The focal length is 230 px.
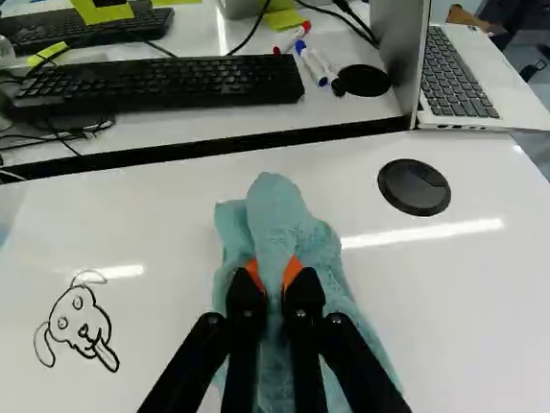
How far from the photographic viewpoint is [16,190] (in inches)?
11.56

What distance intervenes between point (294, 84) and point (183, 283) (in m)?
0.32

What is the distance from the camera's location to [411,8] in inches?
10.05

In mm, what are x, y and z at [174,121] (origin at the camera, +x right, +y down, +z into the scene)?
(-152, -127, 352)

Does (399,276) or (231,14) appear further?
(231,14)

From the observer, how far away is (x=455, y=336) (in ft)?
0.69

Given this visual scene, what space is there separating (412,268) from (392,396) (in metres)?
0.19

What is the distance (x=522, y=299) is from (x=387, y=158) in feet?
0.71

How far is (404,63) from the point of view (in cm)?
31.6

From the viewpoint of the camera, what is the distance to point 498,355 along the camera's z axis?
0.662 feet

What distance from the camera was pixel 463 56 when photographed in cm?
42.6

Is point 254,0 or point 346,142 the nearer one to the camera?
point 346,142

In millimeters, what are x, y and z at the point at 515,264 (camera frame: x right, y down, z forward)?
(269, 65, 248)

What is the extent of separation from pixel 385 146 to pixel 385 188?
7.6cm

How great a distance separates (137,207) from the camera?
28.1 cm

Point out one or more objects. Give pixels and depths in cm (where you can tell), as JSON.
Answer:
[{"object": "table", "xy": [479, 333], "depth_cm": 21.2}, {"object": "keyboard", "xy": [158, 84], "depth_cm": 35.5}, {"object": "dog drawing", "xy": [78, 324], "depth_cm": 21.4}, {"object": "round black cap", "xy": [415, 186], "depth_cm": 29.8}, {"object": "green towel", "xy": [279, 213]}]

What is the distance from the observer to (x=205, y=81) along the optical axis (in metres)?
0.36

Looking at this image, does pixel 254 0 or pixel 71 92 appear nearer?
pixel 71 92
